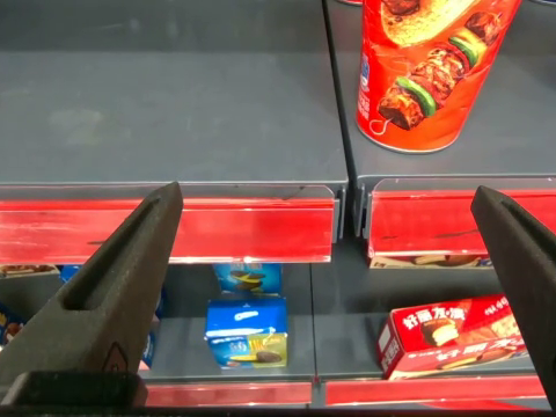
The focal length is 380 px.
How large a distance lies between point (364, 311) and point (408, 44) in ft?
1.50

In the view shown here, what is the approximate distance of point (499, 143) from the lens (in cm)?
21.9

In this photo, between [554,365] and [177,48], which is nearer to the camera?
[554,365]

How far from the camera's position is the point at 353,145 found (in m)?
0.22

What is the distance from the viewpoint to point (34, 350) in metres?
0.07

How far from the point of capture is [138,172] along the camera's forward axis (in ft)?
0.72

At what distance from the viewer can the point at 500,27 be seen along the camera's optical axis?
16.7cm

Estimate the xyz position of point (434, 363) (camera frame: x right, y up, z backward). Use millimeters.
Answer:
(198, -195, -461)

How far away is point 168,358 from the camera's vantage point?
537 mm

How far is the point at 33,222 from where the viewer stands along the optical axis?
0.21m

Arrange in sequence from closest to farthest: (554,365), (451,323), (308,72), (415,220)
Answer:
1. (554,365)
2. (415,220)
3. (308,72)
4. (451,323)

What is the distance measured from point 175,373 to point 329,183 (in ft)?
1.41

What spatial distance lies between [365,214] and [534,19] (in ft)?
0.82

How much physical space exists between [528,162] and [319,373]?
405mm

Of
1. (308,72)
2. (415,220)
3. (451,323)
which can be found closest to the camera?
(415,220)

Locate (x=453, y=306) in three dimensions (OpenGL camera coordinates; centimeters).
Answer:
(21.6, -12.0, -44.9)

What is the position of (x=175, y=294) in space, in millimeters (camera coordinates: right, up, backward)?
(-156, -133, -592)

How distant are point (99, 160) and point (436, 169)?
0.19 metres

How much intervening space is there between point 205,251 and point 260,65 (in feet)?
0.47

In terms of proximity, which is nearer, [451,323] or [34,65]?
[34,65]

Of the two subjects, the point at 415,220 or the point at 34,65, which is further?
the point at 34,65

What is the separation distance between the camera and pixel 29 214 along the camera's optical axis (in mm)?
211

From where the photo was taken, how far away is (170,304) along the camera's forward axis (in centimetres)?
58.5
